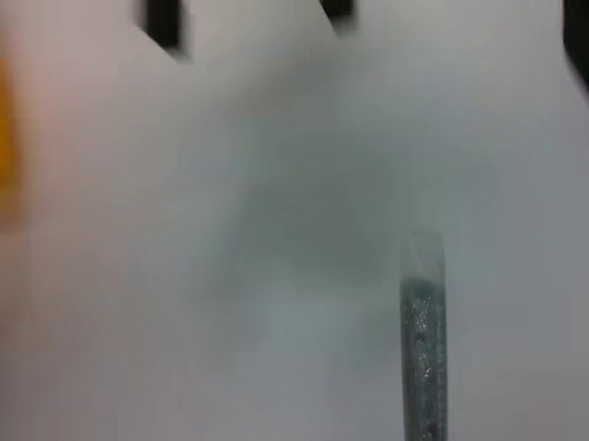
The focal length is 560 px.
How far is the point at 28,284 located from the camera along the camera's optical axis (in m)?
0.296

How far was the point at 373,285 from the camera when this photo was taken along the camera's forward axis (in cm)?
28.8

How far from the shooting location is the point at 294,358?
0.904ft

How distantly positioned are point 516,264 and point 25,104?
11.57 inches

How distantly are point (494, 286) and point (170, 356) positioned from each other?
16.6 cm

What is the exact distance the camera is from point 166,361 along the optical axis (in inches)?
10.94

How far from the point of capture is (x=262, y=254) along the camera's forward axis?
297mm

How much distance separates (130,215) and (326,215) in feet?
0.353

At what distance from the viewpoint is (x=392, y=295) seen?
28.6 cm

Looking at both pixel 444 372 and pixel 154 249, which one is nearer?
pixel 444 372

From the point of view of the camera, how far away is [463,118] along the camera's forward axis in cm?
32.3

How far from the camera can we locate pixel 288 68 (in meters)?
0.341

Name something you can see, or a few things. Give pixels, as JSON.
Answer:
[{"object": "art knife", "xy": [423, 353]}]

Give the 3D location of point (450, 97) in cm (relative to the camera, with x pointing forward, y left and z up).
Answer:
(32.9, -9.5, 7.3)

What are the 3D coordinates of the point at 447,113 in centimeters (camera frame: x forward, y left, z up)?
(32.5, -9.2, 6.3)

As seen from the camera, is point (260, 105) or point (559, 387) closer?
point (559, 387)

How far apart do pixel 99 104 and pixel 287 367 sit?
19.2 cm
